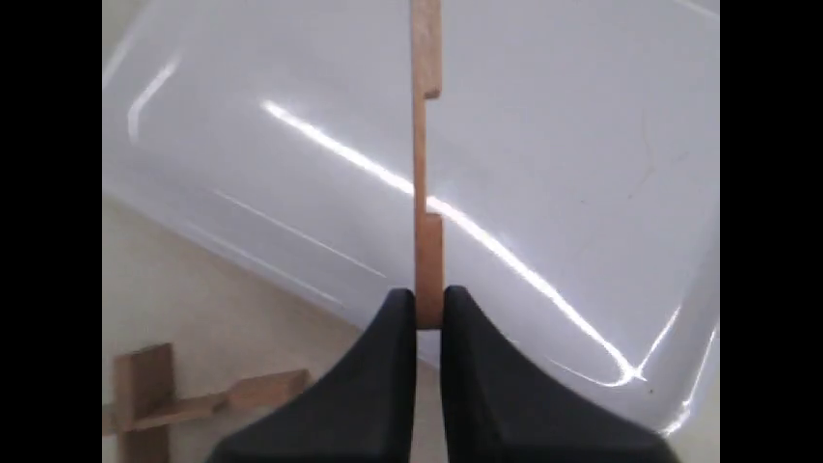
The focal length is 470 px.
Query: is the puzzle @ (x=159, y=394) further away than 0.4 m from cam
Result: no
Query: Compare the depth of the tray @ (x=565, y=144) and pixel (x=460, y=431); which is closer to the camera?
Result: pixel (x=460, y=431)
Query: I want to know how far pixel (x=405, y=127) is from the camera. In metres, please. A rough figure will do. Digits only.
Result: 0.20
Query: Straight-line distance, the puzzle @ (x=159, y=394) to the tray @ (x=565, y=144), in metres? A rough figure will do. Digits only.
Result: 0.18
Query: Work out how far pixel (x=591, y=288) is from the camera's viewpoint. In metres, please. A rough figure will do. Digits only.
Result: 0.19
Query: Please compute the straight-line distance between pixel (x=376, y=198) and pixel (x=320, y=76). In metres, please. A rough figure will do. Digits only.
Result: 0.06
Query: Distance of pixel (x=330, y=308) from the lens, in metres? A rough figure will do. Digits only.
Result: 0.18
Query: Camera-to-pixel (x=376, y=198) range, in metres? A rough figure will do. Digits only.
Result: 0.19
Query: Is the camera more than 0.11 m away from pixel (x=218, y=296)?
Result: yes
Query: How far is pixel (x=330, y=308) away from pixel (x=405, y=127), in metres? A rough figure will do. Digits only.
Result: 0.08
